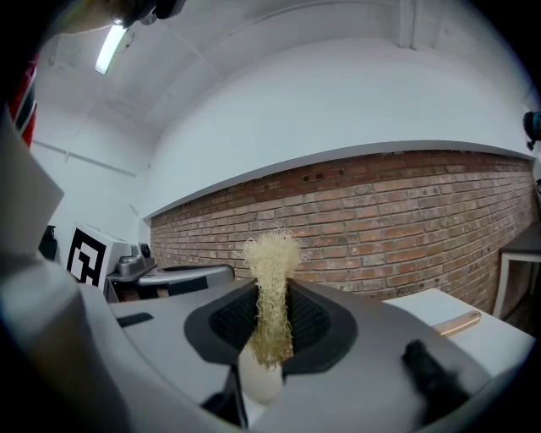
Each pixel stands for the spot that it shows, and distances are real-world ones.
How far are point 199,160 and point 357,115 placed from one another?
3.754ft

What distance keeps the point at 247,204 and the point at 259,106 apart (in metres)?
0.72

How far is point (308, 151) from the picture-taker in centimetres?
56.6

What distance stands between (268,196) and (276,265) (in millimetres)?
702

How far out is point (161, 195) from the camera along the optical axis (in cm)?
117.7

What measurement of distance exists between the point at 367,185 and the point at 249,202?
0.69 m

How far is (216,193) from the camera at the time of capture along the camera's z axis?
974 millimetres

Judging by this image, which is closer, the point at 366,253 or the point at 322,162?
the point at 366,253

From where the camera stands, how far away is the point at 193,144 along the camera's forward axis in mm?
1027

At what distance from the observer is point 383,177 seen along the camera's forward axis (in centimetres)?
52.7

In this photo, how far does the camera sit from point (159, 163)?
1.43m

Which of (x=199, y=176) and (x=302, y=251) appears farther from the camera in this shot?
(x=199, y=176)

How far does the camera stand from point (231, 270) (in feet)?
0.48

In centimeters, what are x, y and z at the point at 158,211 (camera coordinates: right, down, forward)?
(-135.8, -6.6, 121.3)

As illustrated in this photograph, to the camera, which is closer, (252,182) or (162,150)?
(252,182)

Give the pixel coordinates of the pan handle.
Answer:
(456, 322)

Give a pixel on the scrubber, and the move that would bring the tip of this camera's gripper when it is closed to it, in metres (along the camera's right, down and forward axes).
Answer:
(270, 297), offset (0.005, 0.007, -0.020)

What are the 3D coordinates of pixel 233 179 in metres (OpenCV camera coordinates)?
(-0.246, -0.231, 0.763)

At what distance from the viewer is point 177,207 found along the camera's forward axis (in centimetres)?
122.9
